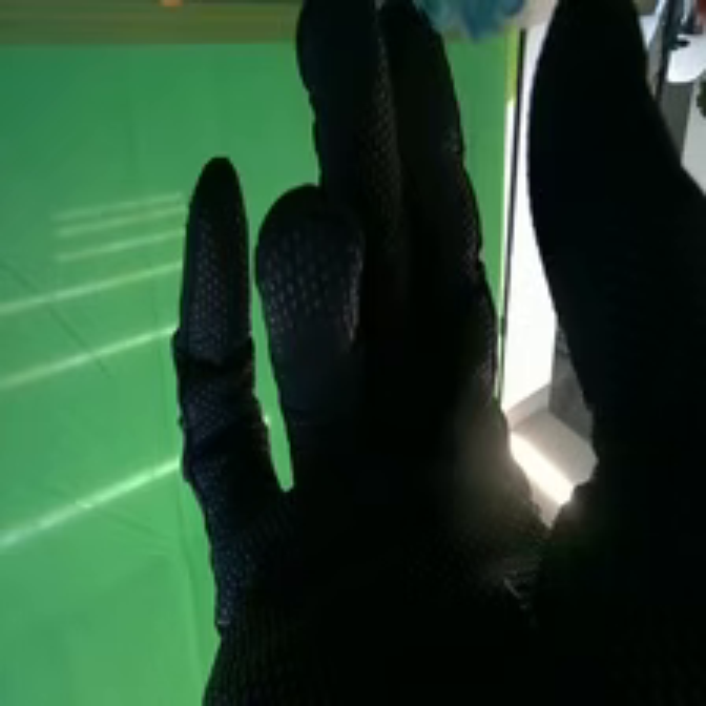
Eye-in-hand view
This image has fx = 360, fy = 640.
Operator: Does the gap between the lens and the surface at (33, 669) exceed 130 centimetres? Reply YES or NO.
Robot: NO.
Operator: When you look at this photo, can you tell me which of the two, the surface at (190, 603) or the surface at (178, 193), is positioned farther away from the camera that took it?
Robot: The surface at (190, 603).
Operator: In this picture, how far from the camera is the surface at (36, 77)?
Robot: About 55.6 centimetres.
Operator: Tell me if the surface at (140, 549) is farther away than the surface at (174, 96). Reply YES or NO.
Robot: YES.
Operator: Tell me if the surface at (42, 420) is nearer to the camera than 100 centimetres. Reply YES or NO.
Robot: YES.
